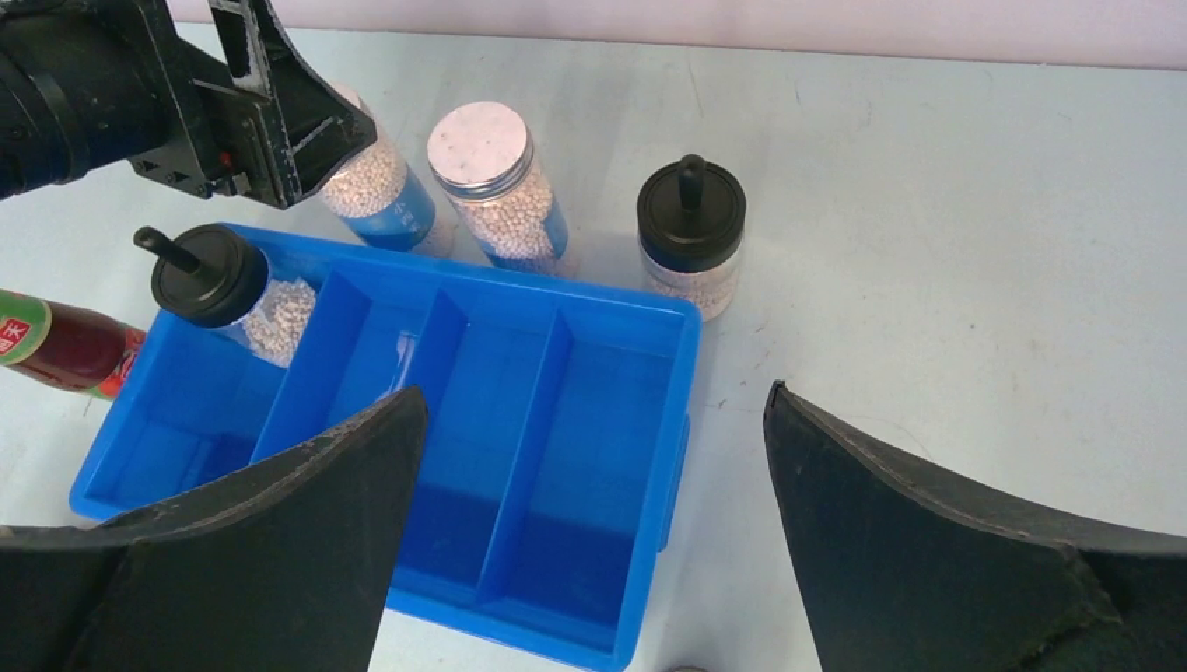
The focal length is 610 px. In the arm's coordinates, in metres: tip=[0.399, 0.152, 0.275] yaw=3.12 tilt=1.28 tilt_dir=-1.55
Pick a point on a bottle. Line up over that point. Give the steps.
Bottle: at (67, 346)
Going straight down, the gripper lands at: (648, 495)
Error right in the picture ≈ -0.345 m
Error up in the picture ≈ 0.091 m
Picture right, in the arm's axes = (cos(yaw), sin(yaw)) = (cos(3.12), sin(3.12)) = (-1.000, 0.022)
Picture up, in the arm's axes = (-sin(yaw), cos(yaw)) = (-0.022, -1.000)
Move = error right × picture right + error up × picture up = -0.345 × (-1.000, 0.022) + 0.091 × (-0.022, -1.000) = (0.343, -0.099) m
New position = tip + move = (0.399, 0.152) + (0.343, -0.099) = (0.742, 0.053) m
Distance to move = √(0.343² + (-0.099)²) = 0.357 m
Already lined up (within 0.02 m)? 0.357 ≥ 0.02, so no
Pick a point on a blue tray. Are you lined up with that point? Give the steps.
Blue tray: at (550, 363)
Going straight down, the gripper lands at: (648, 495)
Error right in the picture ≈ -0.062 m
Error up in the picture ≈ 0.088 m
Picture right, in the arm's axes = (cos(yaw), sin(yaw)) = (cos(3.12), sin(3.12)) = (-1.000, 0.022)
Picture up, in the arm's axes = (-sin(yaw), cos(yaw)) = (-0.022, -1.000)
Move = error right × picture right + error up × picture up = -0.062 × (-1.000, 0.022) + 0.088 × (-0.022, -1.000) = (0.060, -0.089) m
New position = tip + move = (0.399, 0.152) + (0.060, -0.089) = (0.459, 0.063) m
Distance to move = √(0.060² + (-0.089)²) = 0.107 m
Lined up (within 0.02 m)? 0.107 ≥ 0.02, so no
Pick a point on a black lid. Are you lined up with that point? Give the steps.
Black lid: at (690, 196)
Going straight down, the gripper lands at: (648, 495)
Error right in the picture ≈ 0.032 m
Error up in the picture ≈ 0.149 m
Picture right, in the arm's axes = (cos(yaw), sin(yaw)) = (cos(3.12), sin(3.12)) = (-1.000, 0.022)
Picture up, in the arm's axes = (-sin(yaw), cos(yaw)) = (-0.022, -1.000)
Move = error right × picture right + error up × picture up = 0.032 × (-1.000, 0.022) + 0.149 × (-0.022, -1.000) = (-0.035, -0.148) m
New position = tip + move = (0.399, 0.152) + (-0.035, -0.148) = (0.364, 0.004) m
Distance to move = √((-0.035)² + (-0.148)²) = 0.152 m
Lined up (within 0.02 m)? 0.152 ≥ 0.02, so no
